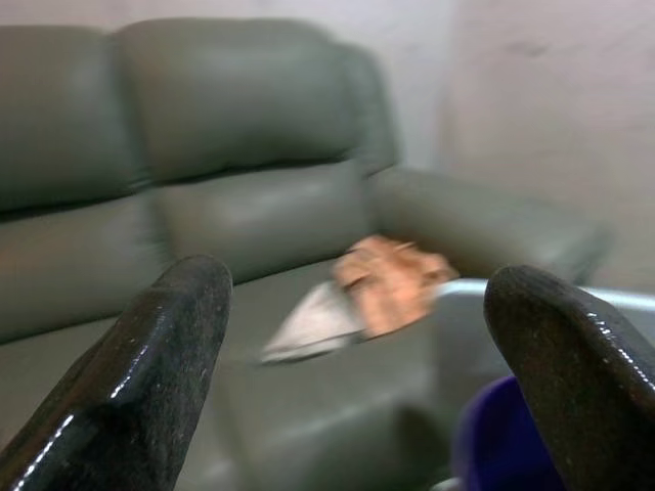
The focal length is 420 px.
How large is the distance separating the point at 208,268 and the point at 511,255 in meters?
0.843

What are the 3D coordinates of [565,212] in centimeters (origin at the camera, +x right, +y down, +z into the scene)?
(50.4, -7.1, 89.0)

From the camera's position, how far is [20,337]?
816 mm

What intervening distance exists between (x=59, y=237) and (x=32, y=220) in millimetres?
68

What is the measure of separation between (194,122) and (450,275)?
65.5 centimetres

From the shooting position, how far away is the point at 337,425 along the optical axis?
61.6 cm

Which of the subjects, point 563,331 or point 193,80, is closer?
point 563,331

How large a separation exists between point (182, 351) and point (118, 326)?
11 millimetres

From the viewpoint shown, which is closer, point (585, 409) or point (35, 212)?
point (585, 409)

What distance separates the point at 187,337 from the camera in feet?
0.241

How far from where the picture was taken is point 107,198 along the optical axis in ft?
2.928

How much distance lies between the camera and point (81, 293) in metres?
0.838

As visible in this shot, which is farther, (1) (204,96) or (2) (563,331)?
(1) (204,96)

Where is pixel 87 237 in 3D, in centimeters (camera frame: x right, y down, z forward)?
(-50.8, -1.5, 85.8)

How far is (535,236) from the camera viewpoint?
84.3 cm

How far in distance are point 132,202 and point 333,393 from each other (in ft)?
1.982

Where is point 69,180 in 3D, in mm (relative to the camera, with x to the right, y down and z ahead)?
(-534, -132, 839)

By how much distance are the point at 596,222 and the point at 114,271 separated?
101.4cm

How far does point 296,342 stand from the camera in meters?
0.785

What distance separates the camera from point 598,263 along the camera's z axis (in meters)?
0.833

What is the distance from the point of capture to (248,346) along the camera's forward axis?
0.779 m
